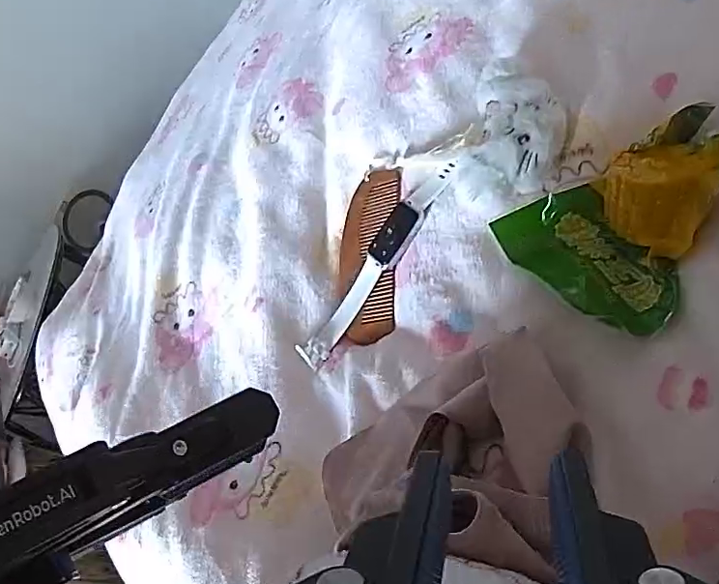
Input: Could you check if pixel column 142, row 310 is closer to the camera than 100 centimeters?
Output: yes
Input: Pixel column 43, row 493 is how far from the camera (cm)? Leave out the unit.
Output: 14.3
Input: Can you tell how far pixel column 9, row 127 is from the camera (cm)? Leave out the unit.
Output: 178.9
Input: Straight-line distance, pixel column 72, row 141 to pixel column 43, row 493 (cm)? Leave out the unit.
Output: 211.2
